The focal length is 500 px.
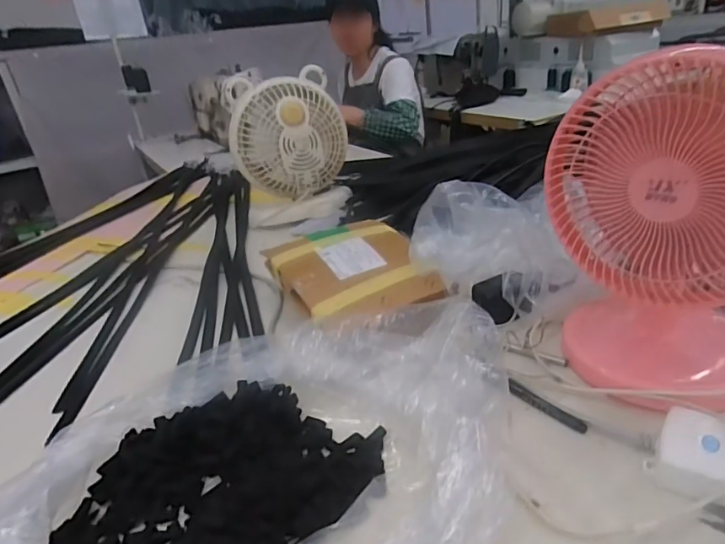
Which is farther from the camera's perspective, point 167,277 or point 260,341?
point 167,277

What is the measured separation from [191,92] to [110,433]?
173.2cm

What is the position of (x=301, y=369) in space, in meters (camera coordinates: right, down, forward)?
(-0.061, 0.099, 0.515)

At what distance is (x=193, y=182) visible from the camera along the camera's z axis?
1299 millimetres

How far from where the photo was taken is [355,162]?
1246 mm

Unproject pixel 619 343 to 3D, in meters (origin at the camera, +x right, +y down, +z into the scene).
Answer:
(0.300, 0.084, 0.566)

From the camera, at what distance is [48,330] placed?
2.481 feet

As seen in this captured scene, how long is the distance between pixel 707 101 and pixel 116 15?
209.2 centimetres

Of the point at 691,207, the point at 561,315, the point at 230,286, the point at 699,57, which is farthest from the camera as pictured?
the point at 230,286

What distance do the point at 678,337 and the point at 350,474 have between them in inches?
15.48

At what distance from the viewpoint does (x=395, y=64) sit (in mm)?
1726

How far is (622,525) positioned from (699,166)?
28.3 cm

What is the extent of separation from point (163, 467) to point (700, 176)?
1.682 feet

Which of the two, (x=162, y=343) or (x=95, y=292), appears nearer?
(x=162, y=343)

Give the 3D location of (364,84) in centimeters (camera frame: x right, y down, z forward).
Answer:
(1.0, -68.8, 184.3)

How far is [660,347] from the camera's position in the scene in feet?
1.778

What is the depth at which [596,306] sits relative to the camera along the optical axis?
0.589 m

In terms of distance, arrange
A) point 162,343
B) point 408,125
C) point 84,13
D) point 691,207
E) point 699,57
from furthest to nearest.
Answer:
point 84,13
point 408,125
point 162,343
point 691,207
point 699,57

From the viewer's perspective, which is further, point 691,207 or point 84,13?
point 84,13

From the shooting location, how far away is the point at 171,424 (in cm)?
47.7

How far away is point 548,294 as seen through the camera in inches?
23.42

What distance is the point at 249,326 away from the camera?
0.688m

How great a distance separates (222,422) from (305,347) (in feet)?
0.346
